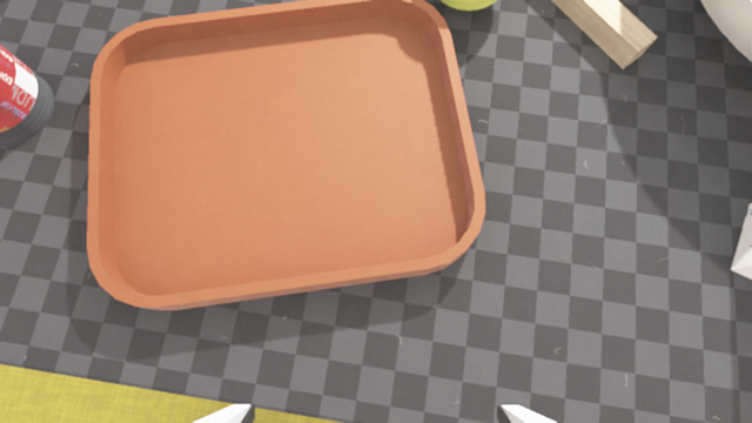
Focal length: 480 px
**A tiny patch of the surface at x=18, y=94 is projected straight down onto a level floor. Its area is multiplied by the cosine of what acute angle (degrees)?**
90 degrees

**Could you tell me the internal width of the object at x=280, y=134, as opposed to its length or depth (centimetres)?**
15.8 cm

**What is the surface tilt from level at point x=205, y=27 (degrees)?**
90 degrees

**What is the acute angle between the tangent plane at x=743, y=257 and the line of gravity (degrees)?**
0 degrees

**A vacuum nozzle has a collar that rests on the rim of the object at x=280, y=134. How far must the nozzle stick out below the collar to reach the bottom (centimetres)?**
1.6 cm

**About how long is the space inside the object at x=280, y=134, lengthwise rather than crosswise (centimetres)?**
19.6 cm

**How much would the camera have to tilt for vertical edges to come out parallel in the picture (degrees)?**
74 degrees

